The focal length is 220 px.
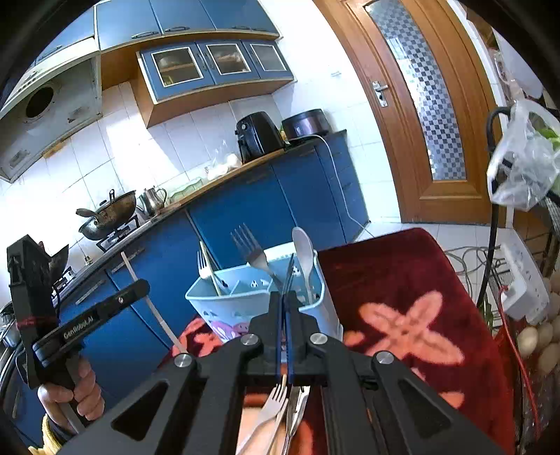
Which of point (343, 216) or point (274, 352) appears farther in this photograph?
point (343, 216)

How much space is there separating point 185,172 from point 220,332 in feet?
3.83

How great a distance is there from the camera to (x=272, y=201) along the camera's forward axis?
1.00 meters

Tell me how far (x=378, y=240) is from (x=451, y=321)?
0.27m

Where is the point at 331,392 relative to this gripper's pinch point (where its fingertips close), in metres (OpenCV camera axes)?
(0.015, 0.009, -0.076)

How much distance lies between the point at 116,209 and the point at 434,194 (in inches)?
69.68

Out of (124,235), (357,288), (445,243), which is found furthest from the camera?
(445,243)

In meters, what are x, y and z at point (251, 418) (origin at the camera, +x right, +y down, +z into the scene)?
(-0.037, 0.223, 0.204)

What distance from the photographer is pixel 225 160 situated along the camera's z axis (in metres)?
1.11

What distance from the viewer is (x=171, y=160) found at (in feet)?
3.65

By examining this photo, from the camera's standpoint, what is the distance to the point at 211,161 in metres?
1.28

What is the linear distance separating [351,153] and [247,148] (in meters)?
0.78

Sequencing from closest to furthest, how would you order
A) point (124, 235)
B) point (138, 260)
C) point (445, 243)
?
1. point (138, 260)
2. point (124, 235)
3. point (445, 243)

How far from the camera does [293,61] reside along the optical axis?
1219mm

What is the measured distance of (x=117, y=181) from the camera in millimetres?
910

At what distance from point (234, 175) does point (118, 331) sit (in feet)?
2.52

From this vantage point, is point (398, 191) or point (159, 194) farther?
point (398, 191)

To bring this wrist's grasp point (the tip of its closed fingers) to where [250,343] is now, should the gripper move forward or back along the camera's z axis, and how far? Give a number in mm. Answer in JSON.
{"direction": "back", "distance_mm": 53}

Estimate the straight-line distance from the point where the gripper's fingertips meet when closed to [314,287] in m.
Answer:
0.14

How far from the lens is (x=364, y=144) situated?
1.34 meters

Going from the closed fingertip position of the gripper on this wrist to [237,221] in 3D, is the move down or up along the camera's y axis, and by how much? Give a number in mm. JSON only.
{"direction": "up", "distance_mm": 128}

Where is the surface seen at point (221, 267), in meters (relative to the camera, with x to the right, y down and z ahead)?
(-0.242, 0.102, 0.855)

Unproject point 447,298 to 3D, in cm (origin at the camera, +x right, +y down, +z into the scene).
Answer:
(25.1, 8.4, 24.3)

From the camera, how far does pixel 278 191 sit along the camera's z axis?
40.42 inches

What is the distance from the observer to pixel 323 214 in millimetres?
1268

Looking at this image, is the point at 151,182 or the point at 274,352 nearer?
the point at 274,352

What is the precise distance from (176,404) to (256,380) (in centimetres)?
3.1
